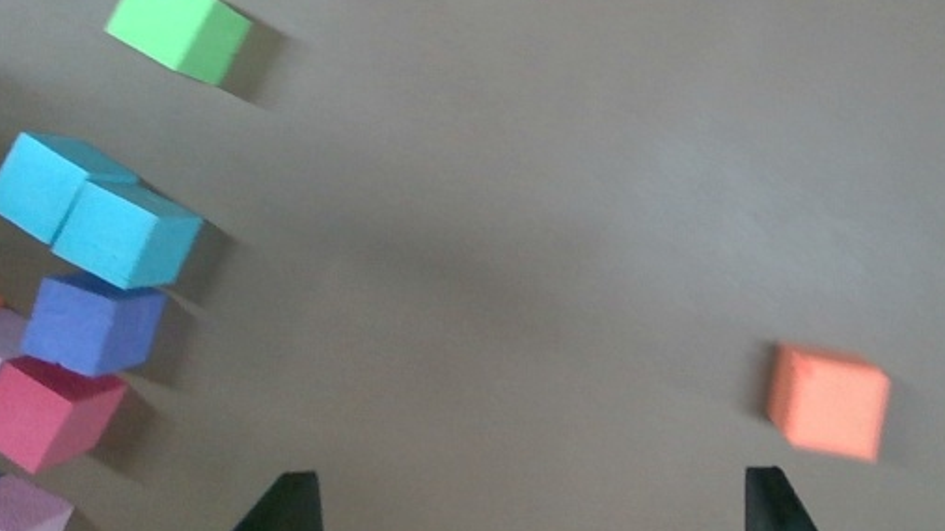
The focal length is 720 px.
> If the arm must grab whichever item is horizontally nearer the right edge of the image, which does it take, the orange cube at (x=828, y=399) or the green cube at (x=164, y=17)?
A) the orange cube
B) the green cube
A
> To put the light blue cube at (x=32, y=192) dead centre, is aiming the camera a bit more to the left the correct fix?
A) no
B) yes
B
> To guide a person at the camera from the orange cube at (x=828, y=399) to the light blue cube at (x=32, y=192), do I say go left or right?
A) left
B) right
A
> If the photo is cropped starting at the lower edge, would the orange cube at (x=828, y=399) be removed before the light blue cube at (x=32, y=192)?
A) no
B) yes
B
